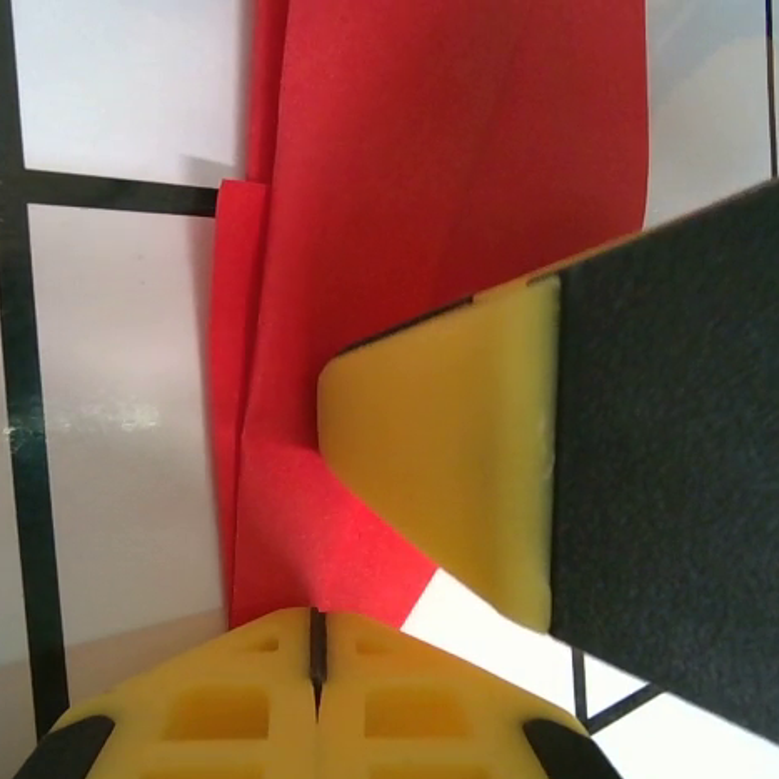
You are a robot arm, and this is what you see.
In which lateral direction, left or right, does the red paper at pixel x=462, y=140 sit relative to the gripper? right
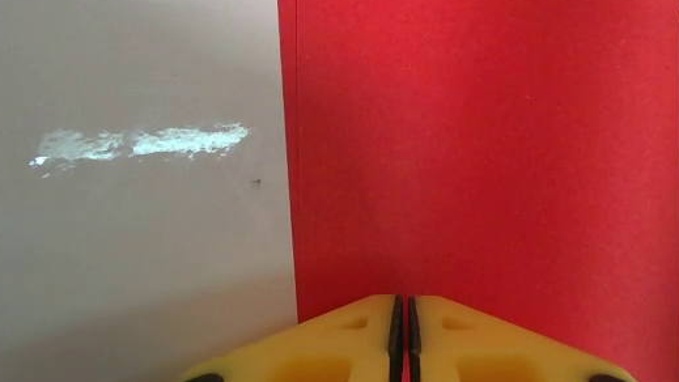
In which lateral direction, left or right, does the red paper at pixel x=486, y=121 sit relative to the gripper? right
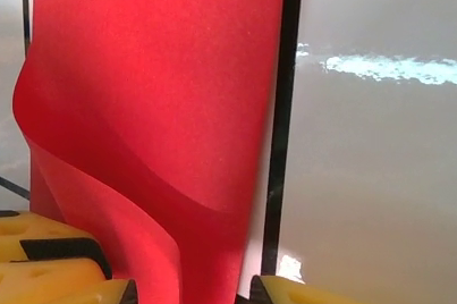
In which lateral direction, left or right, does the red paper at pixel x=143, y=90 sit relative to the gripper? left
